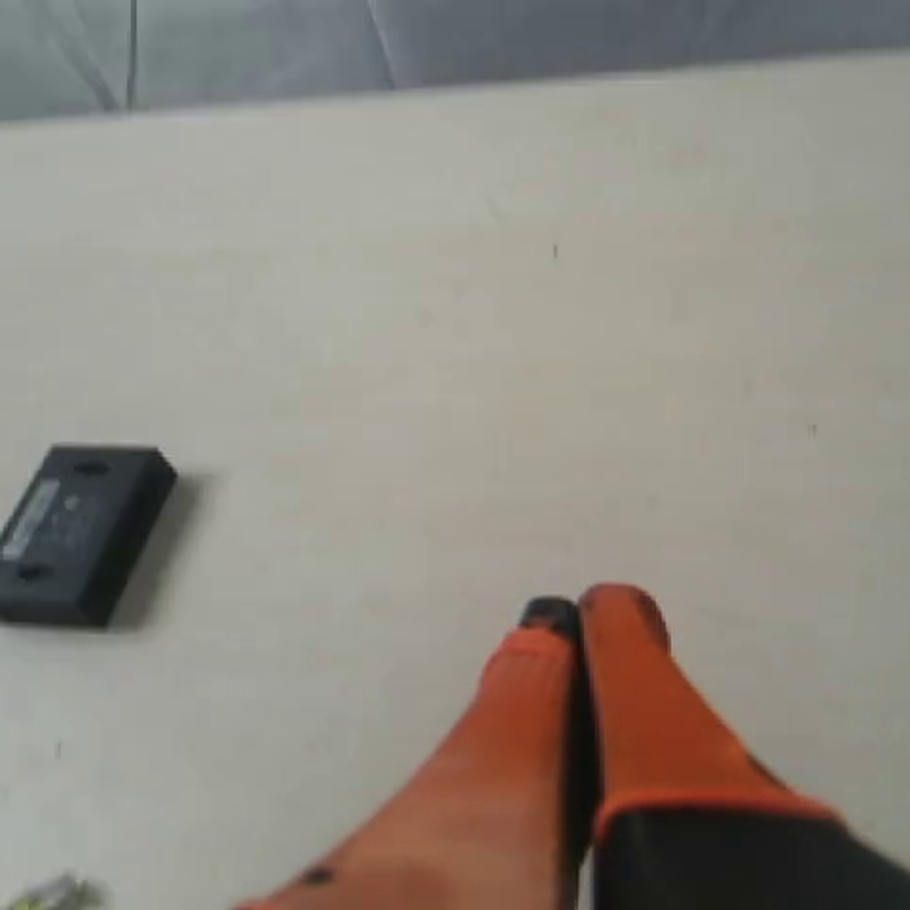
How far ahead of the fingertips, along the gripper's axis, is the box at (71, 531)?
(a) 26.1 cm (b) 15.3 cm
a
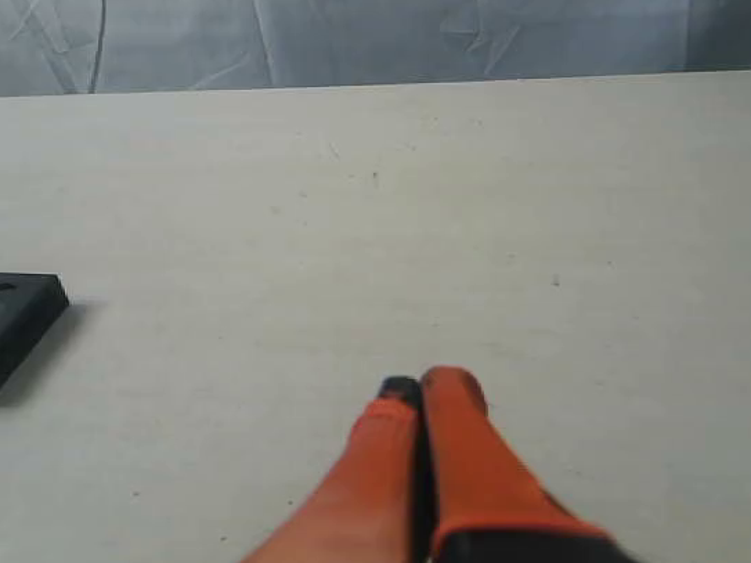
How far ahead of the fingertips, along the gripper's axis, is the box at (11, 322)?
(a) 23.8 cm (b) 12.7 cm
a
